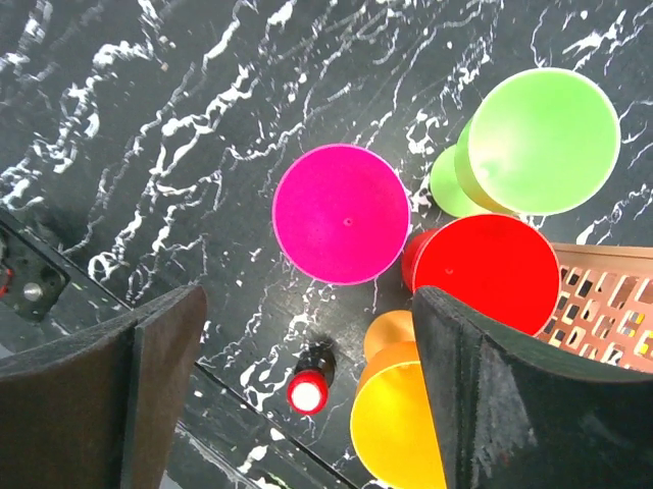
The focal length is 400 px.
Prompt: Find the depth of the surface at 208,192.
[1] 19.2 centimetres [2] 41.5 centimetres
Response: 2

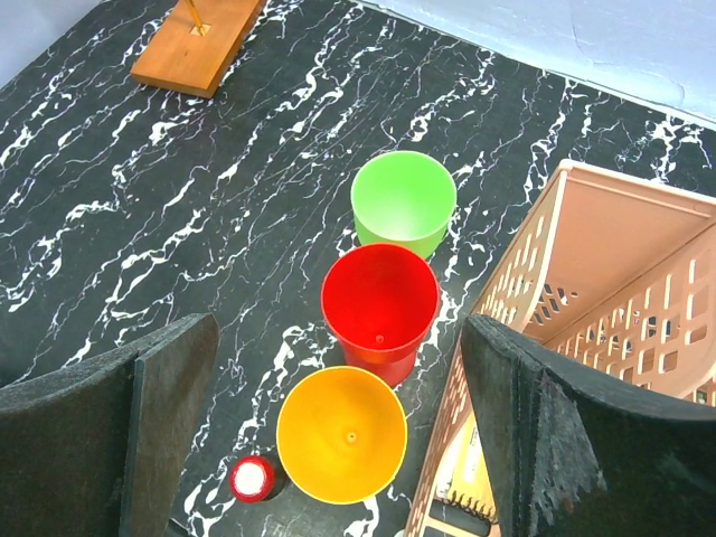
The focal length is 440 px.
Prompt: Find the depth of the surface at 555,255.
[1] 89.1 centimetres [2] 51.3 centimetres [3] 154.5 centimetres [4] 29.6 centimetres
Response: 4

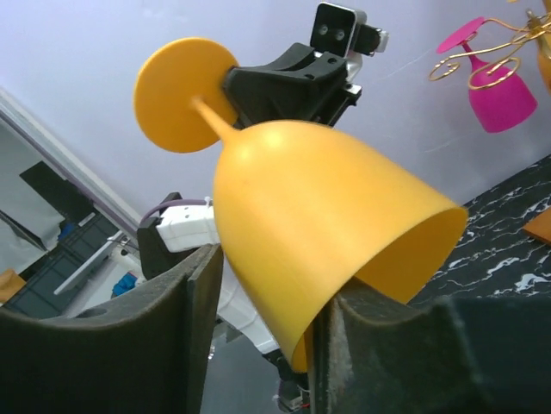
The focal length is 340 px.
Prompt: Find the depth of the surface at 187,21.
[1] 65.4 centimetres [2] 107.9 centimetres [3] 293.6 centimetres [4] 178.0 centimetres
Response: 1

